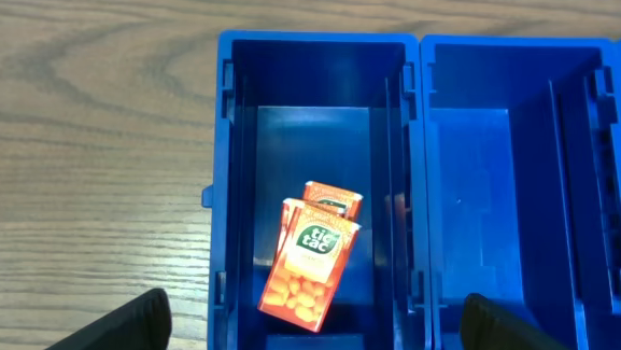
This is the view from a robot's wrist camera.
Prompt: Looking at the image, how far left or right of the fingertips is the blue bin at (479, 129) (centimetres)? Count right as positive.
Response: 11.1

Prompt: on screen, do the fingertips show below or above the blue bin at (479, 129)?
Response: below

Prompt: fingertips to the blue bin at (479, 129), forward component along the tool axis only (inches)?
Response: 7.0

